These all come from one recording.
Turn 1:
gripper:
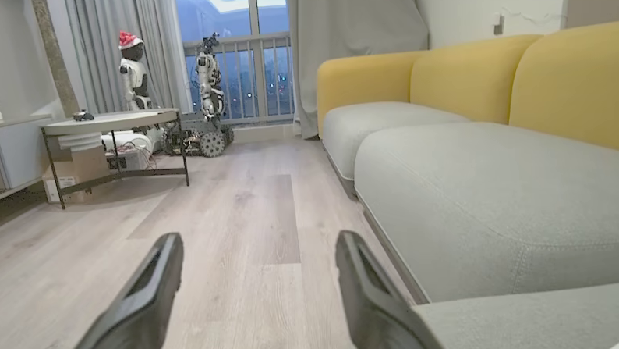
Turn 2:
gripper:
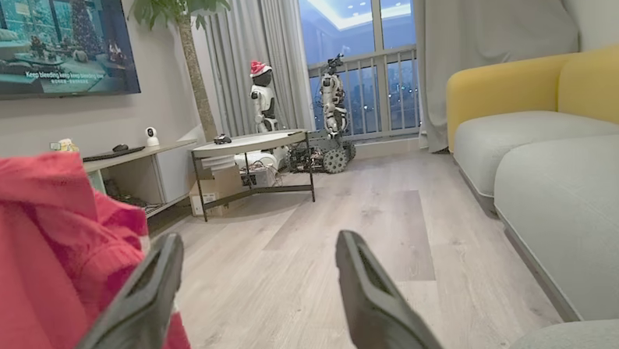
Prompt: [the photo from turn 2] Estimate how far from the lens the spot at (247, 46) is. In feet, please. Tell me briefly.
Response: Estimated at 12.5 ft.

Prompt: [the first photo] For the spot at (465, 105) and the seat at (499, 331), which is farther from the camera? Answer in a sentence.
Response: The spot at (465, 105) is deeper.

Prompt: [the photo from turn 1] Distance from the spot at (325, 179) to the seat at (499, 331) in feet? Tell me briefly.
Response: approx 6.1 ft

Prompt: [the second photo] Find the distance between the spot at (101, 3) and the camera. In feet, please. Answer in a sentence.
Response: The depth is 7.5 ft.

